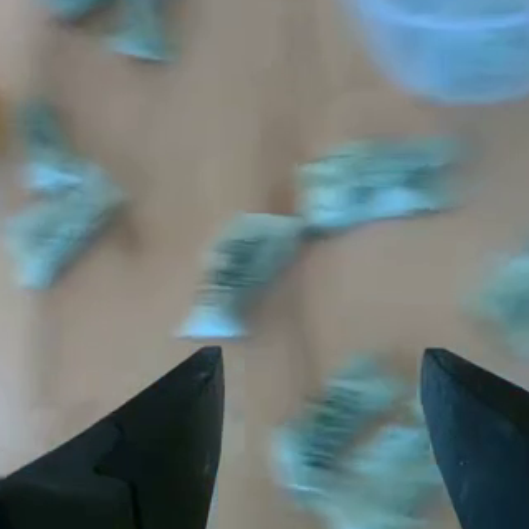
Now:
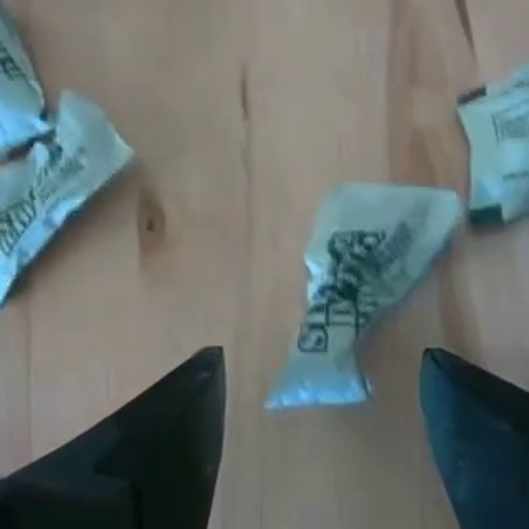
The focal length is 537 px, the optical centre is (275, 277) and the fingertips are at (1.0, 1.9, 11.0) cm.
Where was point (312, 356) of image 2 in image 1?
[207, 307]
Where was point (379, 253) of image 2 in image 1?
[255, 252]
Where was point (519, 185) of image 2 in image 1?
[331, 213]
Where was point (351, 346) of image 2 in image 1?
[231, 303]
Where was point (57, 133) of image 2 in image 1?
[83, 184]
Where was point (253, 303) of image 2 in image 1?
[187, 285]
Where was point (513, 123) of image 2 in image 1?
[330, 179]
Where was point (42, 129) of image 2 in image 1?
[74, 182]
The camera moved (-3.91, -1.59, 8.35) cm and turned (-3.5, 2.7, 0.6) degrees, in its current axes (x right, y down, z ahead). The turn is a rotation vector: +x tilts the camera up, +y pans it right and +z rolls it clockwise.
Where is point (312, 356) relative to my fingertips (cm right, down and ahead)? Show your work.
Match in image 1: (207, 307)
Lens distortion: small
With the camera's turn undone = (207, 307) rotated by (3.5, -2.7, -0.6) degrees = (181, 275)
Parallax in x = 181 - 312 = -131 px
Pixels from centre = 181 - 275 = -94 px
Depth = (focal length * move right - pixels from centre * move ahead) / parallax = (537 * (-3.91) - (-94) * 8.35) / (-131) = (-2099.67 - (-784.9)) / (-131) = -1314.77 / (-131) = 10.0 cm
Right of the camera = (x - centre x) * depth / focal length = (312 - 275) * 10.0 / 537 = 0.7 cm
Down from the camera = (y - centre y) * depth / focal length = (356 - 277) * 10.0 / 537 = 1.5 cm
Offset = (right, down, depth) - fingertips = (0.7, 1.5, 10.0) - (1.0, 1.9, 11.0) = (-0.3, -0.4, -1.0) cm
Would closing now pinch that exact spot? yes
